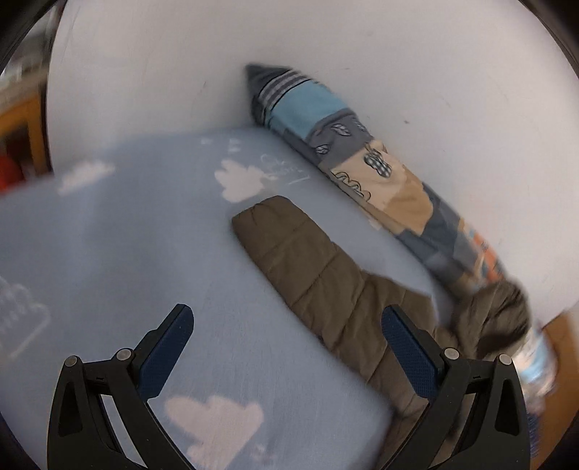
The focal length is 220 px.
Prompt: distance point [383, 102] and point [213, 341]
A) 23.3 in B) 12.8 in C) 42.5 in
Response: C

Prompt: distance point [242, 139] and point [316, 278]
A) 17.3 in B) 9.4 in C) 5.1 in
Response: A

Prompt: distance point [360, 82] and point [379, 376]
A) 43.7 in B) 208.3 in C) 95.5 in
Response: A

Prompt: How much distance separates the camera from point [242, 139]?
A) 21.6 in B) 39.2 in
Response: A

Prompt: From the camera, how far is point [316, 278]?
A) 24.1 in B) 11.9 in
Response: B

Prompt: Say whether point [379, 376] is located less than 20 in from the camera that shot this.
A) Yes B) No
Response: A

